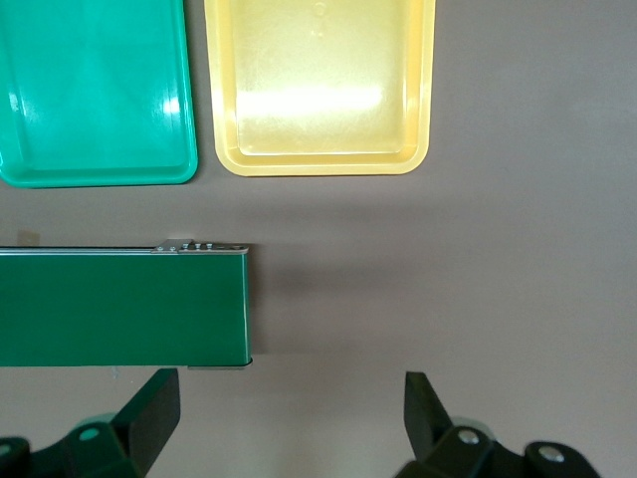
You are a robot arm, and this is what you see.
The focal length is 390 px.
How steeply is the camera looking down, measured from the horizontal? approx. 77°
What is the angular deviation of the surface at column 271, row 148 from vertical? approx. 88°
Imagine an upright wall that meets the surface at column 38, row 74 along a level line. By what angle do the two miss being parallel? approx. 89°
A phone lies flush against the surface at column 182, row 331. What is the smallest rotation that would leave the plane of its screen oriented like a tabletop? approx. 3°
